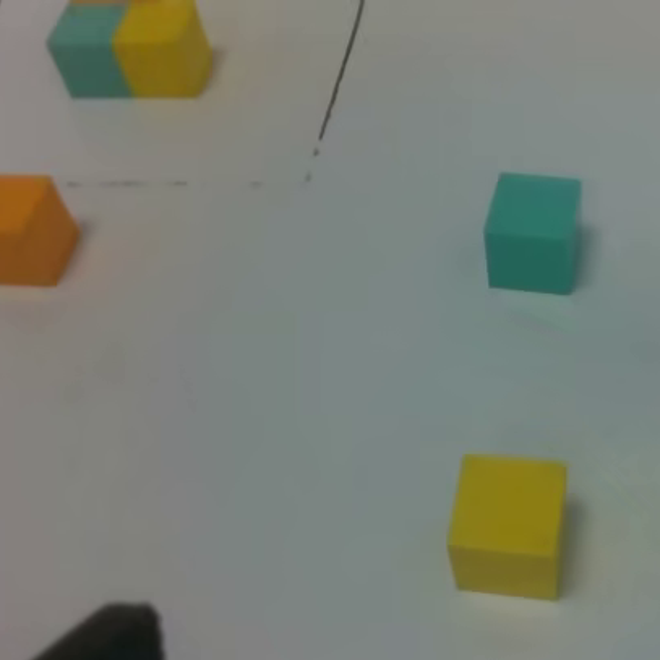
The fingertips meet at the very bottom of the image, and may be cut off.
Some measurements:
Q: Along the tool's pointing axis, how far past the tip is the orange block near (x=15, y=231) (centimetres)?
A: Close to 33.0 centimetres.
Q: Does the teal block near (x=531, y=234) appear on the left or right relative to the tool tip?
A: Right, judging by the image.
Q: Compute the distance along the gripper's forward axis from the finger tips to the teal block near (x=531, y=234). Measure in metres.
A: 0.302 metres forward.
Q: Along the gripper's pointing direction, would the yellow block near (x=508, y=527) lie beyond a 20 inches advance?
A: No.
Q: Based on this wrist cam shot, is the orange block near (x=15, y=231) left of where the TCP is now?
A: Yes.
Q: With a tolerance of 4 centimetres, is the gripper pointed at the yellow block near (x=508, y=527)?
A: No.
